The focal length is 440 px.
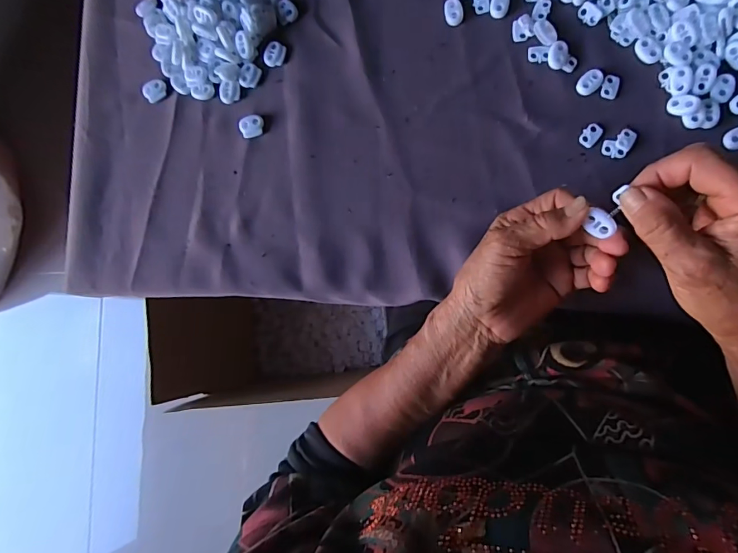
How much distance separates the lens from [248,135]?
40.2 cm

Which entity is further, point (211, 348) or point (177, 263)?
point (211, 348)

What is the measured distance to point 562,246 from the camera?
0.952ft

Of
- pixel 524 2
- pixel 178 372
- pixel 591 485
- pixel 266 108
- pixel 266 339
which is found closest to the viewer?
pixel 591 485

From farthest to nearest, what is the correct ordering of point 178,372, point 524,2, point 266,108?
point 178,372
point 266,108
point 524,2

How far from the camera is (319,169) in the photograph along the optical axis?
38.8 centimetres

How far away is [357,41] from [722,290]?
33.8 cm

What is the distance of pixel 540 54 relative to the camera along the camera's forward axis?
346 millimetres

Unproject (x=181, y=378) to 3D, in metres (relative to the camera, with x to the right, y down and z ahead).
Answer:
(-0.293, 0.161, 0.719)

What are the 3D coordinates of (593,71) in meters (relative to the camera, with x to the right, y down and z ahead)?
(0.179, -0.164, 0.332)

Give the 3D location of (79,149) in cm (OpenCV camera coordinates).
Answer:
(-27.5, -12.2, 44.4)

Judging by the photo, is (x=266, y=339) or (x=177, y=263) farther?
(x=266, y=339)

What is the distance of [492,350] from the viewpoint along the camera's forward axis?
0.969ft

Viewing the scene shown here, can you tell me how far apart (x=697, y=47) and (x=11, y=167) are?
54.05 inches

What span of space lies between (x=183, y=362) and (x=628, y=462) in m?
0.660

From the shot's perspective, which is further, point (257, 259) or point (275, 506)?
point (257, 259)

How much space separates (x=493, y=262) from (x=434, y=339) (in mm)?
69

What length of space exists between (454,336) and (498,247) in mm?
69

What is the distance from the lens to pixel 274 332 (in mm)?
959

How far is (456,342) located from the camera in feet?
0.962

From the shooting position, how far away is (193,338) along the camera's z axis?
0.735 metres

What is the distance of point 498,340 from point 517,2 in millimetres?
283

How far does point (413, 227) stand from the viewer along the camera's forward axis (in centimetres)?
36.1
